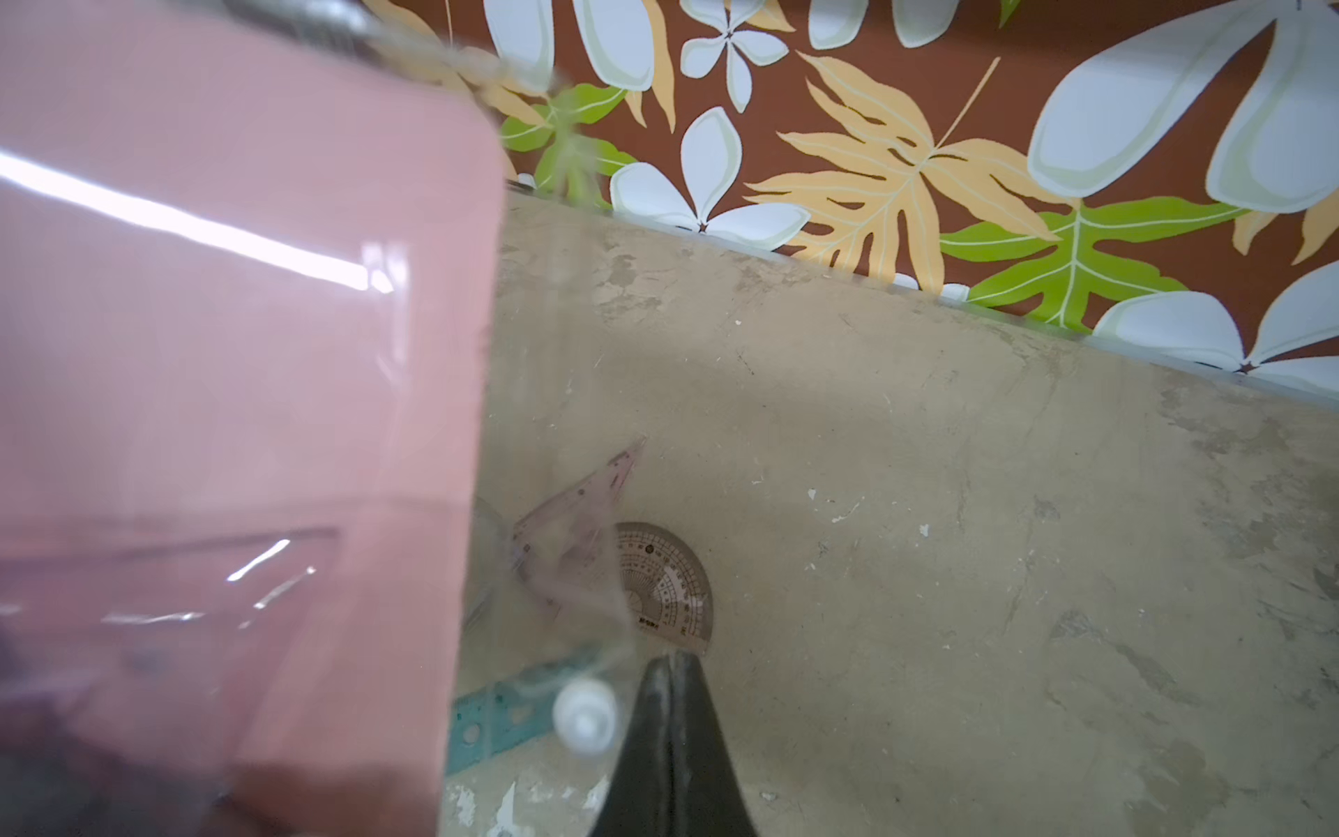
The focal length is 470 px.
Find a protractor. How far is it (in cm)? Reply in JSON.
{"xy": [667, 588], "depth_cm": 27.9}
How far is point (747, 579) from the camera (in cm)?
28.2
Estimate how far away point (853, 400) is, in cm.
36.5
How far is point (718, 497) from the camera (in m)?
0.314
